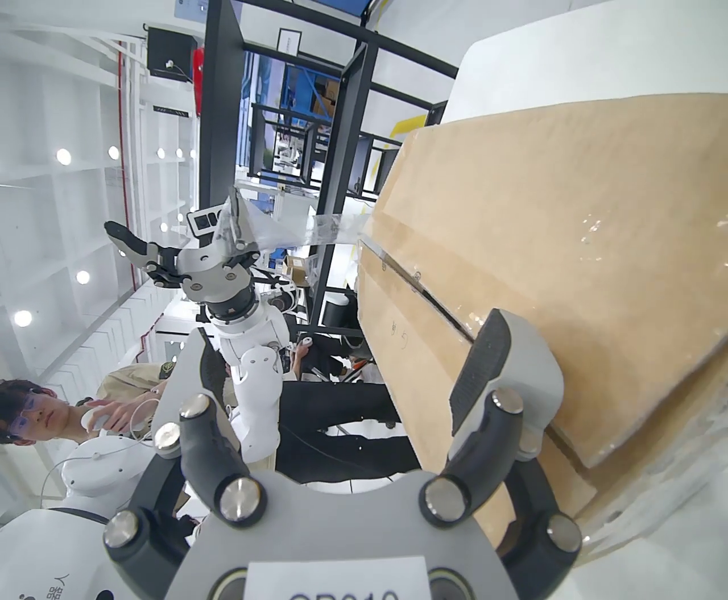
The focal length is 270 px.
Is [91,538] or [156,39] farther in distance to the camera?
[156,39]

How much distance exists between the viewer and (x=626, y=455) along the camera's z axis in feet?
0.230

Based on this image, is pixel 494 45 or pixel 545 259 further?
pixel 494 45

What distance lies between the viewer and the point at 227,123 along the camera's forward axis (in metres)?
0.702

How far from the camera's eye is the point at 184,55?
242.5 cm

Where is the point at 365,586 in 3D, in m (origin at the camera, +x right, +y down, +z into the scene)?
(0.002, 0.061, 0.056)

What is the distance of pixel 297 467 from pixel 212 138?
2.833ft

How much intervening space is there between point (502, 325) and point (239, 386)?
1.447 feet

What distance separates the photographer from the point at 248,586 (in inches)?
2.18

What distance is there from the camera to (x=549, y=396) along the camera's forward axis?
2.78 inches

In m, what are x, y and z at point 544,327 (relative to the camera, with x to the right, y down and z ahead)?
(0.077, 0.013, 0.110)

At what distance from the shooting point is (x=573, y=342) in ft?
0.314

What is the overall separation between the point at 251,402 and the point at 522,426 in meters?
0.458

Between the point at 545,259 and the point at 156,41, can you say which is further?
the point at 156,41

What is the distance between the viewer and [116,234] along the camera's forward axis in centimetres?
24.7

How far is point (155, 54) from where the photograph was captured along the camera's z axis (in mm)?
2364

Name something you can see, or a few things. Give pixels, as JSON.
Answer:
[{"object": "tape", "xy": [318, 226]}]
